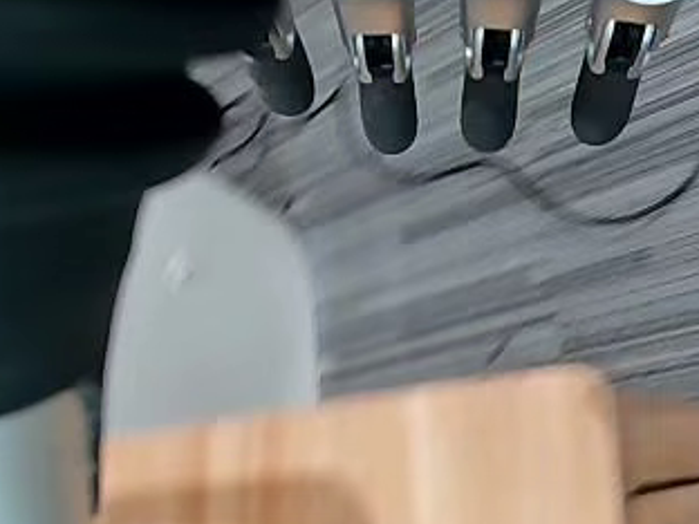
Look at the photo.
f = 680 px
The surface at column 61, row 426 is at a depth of 95mm.
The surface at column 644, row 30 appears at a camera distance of 122mm.
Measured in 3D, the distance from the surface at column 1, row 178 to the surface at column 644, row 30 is 111mm.
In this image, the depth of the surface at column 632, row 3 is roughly 115mm.
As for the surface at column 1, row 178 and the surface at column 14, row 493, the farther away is the surface at column 14, row 493.
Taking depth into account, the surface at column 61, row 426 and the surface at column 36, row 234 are 32mm apart.
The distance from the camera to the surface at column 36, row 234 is 74mm.
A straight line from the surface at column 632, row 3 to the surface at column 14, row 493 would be 122mm long.
